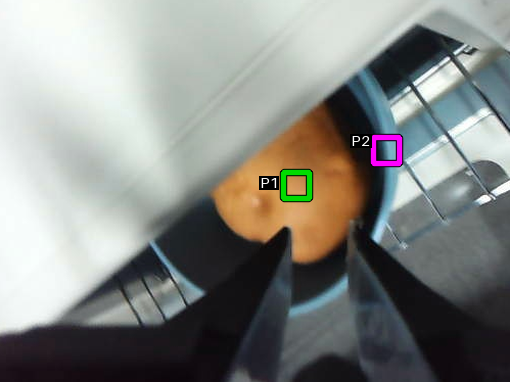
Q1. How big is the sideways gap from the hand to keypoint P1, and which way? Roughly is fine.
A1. Roughly 1 centimetre left.

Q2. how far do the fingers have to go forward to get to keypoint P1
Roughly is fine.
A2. Roughly 4 centimetres ahead of the tips.

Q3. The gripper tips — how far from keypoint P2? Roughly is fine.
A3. 4 centimetres, roughly.

